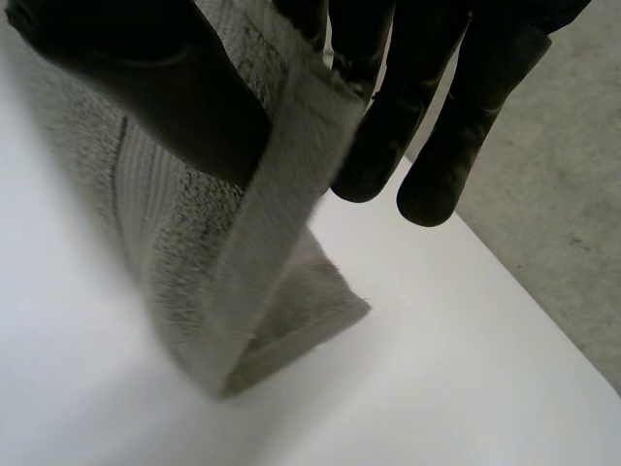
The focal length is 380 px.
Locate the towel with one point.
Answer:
(244, 263)

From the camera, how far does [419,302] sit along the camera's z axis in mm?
494

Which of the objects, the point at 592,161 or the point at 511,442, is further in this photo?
the point at 592,161

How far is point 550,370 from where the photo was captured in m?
0.534

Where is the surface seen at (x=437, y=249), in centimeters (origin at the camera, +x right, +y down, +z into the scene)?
(19.5, 3.0, 57.4)

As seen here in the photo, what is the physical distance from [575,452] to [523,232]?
1.023 ft

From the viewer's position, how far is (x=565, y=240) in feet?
1.914

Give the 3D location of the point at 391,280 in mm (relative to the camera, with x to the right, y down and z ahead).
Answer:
(109, 65, 493)

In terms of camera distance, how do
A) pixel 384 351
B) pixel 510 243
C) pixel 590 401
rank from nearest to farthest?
1. pixel 384 351
2. pixel 590 401
3. pixel 510 243

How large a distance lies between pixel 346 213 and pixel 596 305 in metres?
0.412

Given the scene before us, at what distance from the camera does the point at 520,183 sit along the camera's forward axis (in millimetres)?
610

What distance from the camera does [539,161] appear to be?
0.587 m

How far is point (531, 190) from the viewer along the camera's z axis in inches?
23.68

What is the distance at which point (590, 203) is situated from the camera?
1.815 feet

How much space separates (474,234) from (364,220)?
24.5 cm

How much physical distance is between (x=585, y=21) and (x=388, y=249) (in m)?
0.413

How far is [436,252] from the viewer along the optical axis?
569mm

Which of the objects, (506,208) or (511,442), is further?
(506,208)
